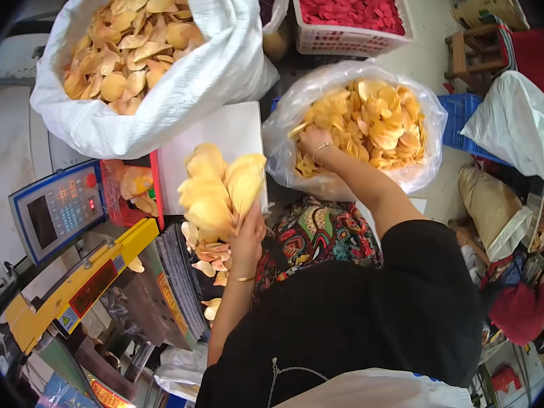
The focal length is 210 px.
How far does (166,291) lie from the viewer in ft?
1.700

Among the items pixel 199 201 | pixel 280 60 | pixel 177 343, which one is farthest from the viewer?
pixel 280 60

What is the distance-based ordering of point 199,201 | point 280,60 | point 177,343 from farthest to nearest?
point 280,60 → point 177,343 → point 199,201

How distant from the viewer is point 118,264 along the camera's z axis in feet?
0.714

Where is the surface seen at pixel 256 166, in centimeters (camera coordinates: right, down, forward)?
(-2.6, -6.3, 34.6)

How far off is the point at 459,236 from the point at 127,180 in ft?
6.046

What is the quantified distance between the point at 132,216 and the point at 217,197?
1.468 feet

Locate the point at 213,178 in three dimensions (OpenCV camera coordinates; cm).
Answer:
(-9.0, -4.0, 31.3)

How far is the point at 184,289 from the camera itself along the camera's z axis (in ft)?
1.955

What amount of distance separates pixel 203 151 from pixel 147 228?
16.0cm

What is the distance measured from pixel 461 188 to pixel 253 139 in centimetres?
156.6

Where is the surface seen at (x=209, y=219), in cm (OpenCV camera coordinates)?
(-9.1, 2.2, 29.5)

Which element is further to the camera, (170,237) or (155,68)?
(170,237)

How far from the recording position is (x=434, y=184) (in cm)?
128.5

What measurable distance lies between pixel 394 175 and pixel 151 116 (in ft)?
1.953

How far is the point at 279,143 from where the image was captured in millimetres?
531

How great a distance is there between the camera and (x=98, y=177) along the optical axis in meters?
0.469

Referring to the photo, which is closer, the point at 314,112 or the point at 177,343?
the point at 314,112

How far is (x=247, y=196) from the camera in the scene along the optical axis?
32.2cm

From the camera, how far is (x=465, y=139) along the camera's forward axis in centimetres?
68.4

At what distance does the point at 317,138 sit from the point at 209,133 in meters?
0.274

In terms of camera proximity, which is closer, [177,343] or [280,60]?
[177,343]

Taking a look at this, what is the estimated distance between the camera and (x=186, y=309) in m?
0.609
